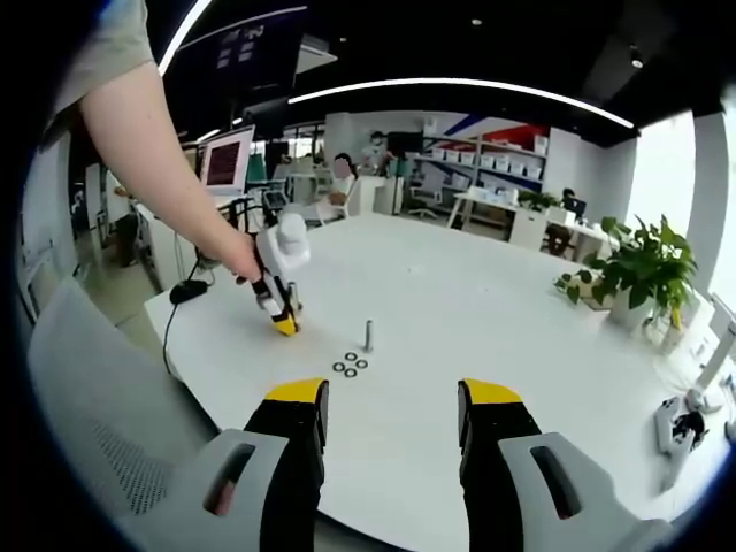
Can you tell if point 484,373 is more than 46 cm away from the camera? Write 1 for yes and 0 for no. 0
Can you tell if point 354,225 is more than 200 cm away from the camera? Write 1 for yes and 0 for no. 0
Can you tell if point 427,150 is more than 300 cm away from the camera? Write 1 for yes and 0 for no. 1
